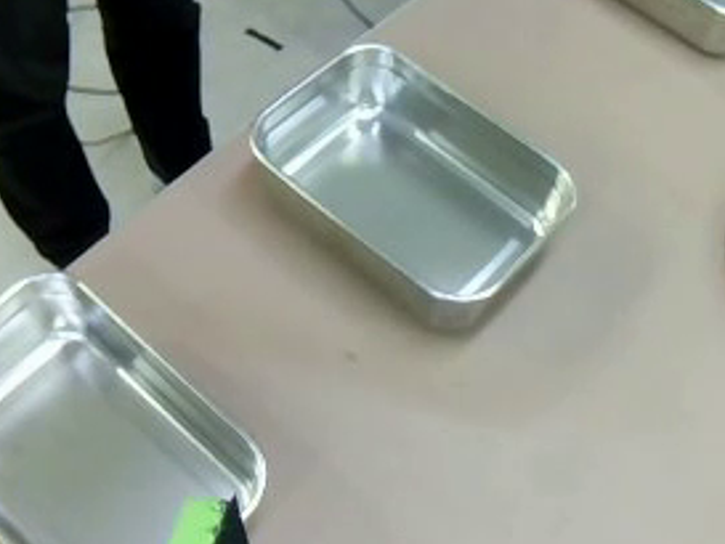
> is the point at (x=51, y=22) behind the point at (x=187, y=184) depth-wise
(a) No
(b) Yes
(b) Yes
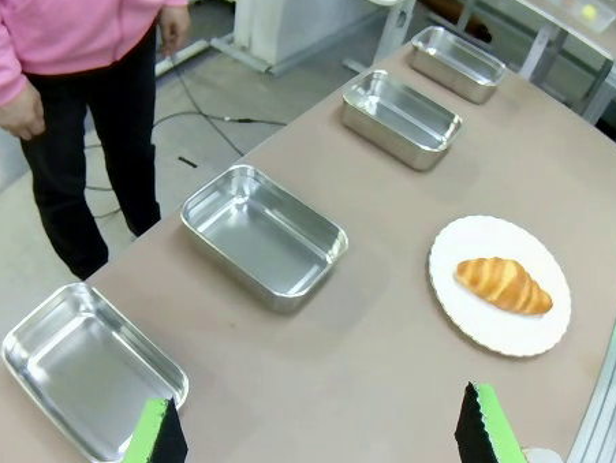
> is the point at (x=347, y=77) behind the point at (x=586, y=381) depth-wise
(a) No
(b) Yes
(b) Yes
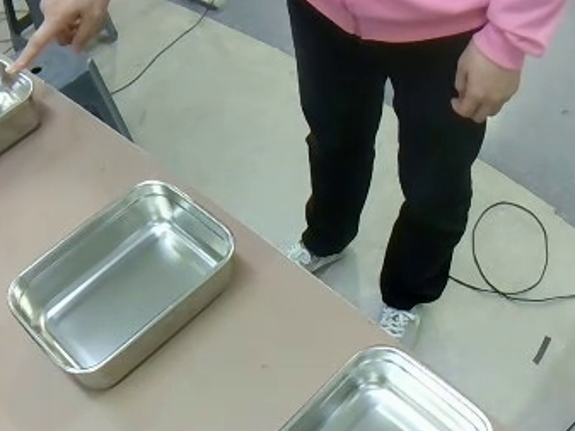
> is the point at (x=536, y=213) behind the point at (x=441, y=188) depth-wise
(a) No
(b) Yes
(b) Yes
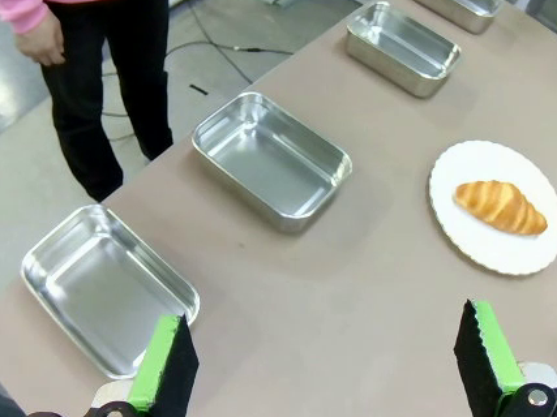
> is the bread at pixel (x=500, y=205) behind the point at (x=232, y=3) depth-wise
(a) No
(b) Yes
(a) No
